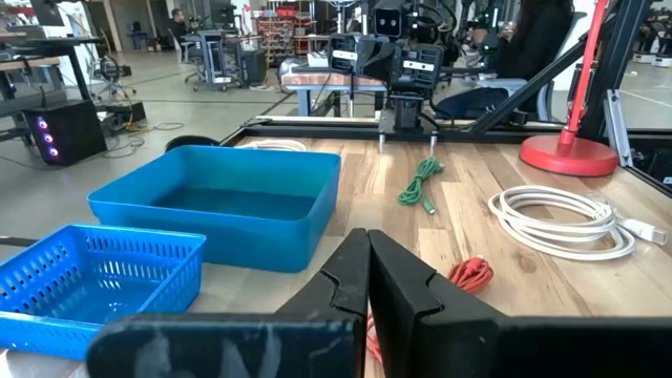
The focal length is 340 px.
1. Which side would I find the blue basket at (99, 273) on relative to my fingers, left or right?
left
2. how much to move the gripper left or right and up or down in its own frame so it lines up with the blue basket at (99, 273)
24.7 cm to the left, 13.3 cm down
